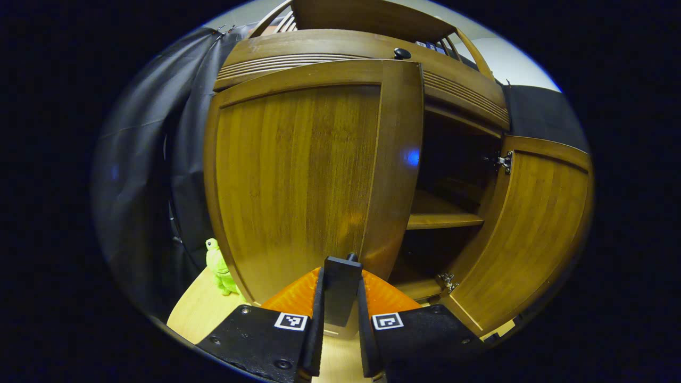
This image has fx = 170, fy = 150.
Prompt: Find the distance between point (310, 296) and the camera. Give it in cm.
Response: 7.8 cm

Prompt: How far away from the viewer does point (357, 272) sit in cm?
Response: 9.2 cm

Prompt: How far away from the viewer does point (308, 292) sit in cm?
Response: 8.2 cm

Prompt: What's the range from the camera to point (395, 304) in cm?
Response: 6.6 cm

